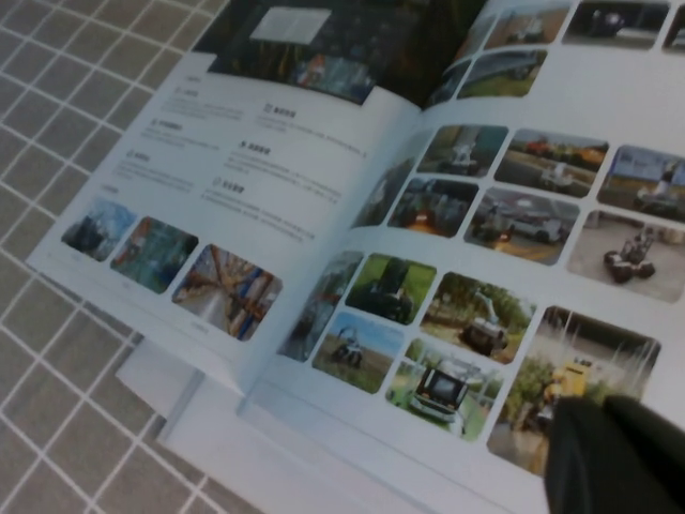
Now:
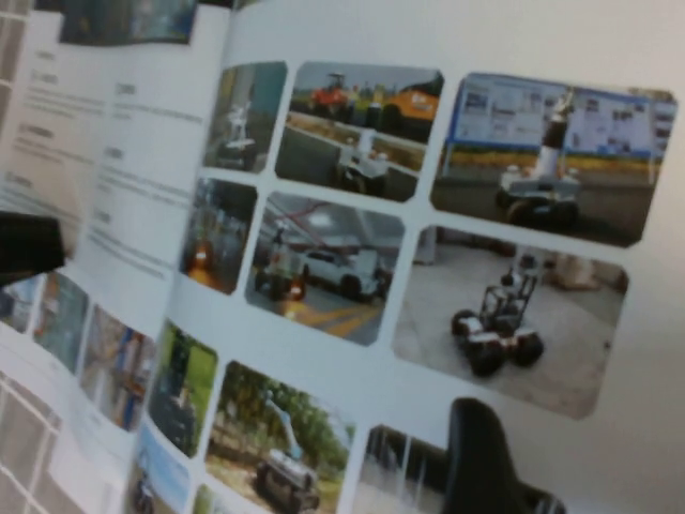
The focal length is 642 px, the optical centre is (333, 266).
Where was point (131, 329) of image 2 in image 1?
[259, 268]
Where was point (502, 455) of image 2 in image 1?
on the gripper
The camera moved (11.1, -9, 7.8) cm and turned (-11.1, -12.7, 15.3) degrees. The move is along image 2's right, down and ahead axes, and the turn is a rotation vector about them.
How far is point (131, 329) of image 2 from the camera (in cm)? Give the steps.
Match in image 1: (259, 268)
Lens distortion: small
Without the rotation = (259, 268) rotated by (11.1, 12.7, -15.3) degrees = (387, 144)
Shift in x = 387 - 131 = 256 px
Pixels from centre = 387 - 333 = 54 px
Depth = (focal length * move right - pixels from centre * move ahead) / shift = (642 * 11.1 - 54 * 7.8) / 256 = (7126.2 - 421.2) / 256 = 6705 / 256 = 26.2 cm
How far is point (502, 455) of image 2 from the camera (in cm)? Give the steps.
Match in image 1: it moves with the camera, so can't triangulate
Estimated depth: about 9.3 cm
